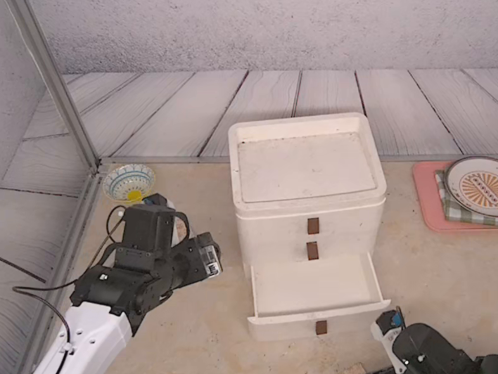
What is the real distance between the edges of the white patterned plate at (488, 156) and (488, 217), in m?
0.167
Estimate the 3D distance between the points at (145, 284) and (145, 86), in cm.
68.0
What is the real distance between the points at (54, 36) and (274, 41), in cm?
46.6
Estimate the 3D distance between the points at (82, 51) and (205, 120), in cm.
31.1
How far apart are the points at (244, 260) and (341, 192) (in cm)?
25.0
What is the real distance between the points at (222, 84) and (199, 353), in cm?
59.3
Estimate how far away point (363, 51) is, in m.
1.053
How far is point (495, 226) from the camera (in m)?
1.076
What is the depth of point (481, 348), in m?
0.917
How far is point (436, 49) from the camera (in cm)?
104.8
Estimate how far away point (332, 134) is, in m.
0.952
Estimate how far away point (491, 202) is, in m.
1.123
